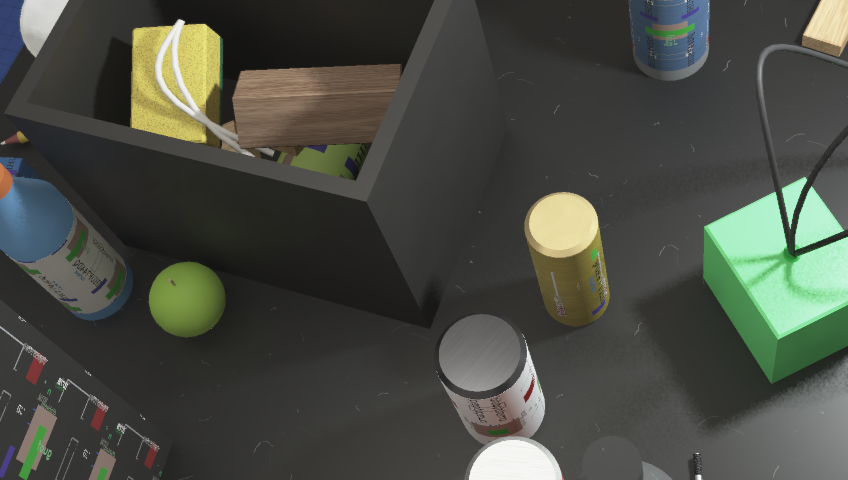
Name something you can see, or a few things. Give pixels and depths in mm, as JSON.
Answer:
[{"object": "can", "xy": [490, 376], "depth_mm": 846}]

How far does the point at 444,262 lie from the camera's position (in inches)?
39.39

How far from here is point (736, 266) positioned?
34.56 inches

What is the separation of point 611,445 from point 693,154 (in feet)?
1.52

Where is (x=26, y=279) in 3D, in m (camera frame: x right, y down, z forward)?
(-0.360, 0.036, 1.108)

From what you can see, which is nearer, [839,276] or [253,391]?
[839,276]

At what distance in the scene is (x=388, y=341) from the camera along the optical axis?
1.01 meters

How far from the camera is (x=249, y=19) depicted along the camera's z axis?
1045 millimetres

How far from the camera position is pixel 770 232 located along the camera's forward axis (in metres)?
0.89

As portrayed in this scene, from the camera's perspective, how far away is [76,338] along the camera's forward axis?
1.07m

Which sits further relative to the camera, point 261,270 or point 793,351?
point 261,270

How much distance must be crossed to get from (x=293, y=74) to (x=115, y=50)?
161mm

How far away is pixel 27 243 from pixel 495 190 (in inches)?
15.21

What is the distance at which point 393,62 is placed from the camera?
1022 millimetres

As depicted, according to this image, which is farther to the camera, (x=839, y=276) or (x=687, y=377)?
(x=687, y=377)

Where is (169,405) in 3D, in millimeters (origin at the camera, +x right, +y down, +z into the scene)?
(-213, 138, 1022)

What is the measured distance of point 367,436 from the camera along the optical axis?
97.4 centimetres

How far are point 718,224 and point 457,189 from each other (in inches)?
8.35
